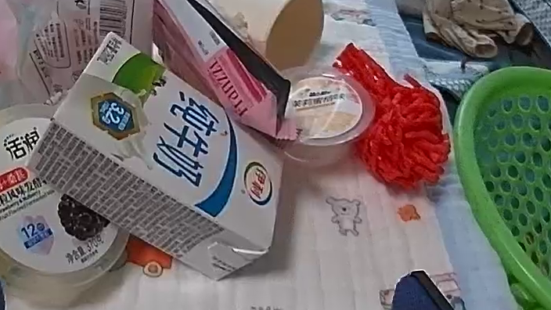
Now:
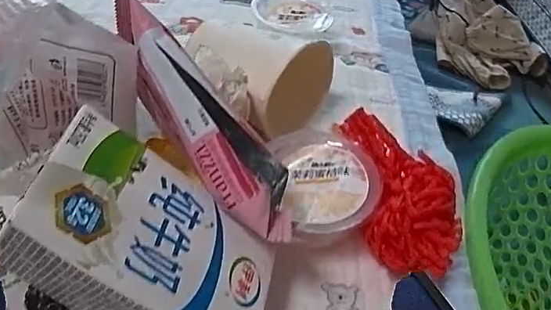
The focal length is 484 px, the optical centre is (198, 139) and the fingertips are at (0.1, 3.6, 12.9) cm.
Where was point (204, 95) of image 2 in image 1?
[214, 21]
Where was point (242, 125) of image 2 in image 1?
[248, 44]
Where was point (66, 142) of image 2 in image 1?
[97, 60]
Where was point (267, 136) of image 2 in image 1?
[269, 63]
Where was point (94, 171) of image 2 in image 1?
[122, 83]
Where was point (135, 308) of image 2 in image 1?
[163, 198]
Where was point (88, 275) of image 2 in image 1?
[121, 167]
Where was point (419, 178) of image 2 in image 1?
[406, 95]
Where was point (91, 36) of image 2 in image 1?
out of view
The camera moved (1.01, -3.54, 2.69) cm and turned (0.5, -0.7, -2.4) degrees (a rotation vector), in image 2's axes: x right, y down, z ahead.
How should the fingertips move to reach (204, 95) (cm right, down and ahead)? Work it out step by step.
Same point in image 1: (214, 21)
Lens distortion: small
With the camera's turn undone = (214, 21) rotated by (-0.5, 0.7, 2.4) degrees = (225, 26)
Parallax in y = 26 − 95 = -69 px
Pixels from centre = 26 − 139 = -113 px
Depth = (focal length × move down − pixels from centre × move ahead) / parallax = (484 × (-3.54) − (-113) × 2.69) / (-69) = (-1713.36 − (-303.97)) / (-69) = -1409.39 / (-69) = 20.4 cm
Right of the camera = (x − centre x) × depth / focal length = (204 − 198) × 20.4 / 484 = 0.3 cm
Down from the camera = (y − centre y) × depth / focal length = (95 − 139) × 20.4 / 484 = -1.9 cm
From the fingertips = (right, down, depth) − fingertips = (0.3, -1.9, 20.4) − (0.1, 3.6, 12.9) = (0.2, -5.5, 7.5) cm
If I closed now, would that point be between the fingertips? no
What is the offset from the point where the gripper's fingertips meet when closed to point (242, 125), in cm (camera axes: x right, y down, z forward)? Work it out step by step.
Same point in image 1: (248, 44)
Lens distortion: small
With the camera's turn undone = (248, 44) rotated by (-0.5, 0.7, 2.4) degrees = (258, 51)
Parallax in y = 51 − 125 = -74 px
Pixels from centre = 51 − 139 = -88 px
Depth = (focal length × move down − pixels from centre × move ahead) / parallax = (484 × (-3.54) − (-88) × 2.69) / (-74) = (-1713.36 − (-236.72)) / (-74) = -1476.64 / (-74) = 20.0 cm
Right of the camera = (x − centre x) × depth / focal length = (242 − 198) × 20.0 / 484 = 1.8 cm
Down from the camera = (y − centre y) × depth / focal length = (125 − 139) × 20.0 / 484 = -0.6 cm
From the fingertips = (right, down, depth) − fingertips = (1.8, -0.6, 20.0) − (0.1, 3.6, 12.9) = (1.7, -4.2, 7.1) cm
If I closed now, would that point be between the fingertips? no
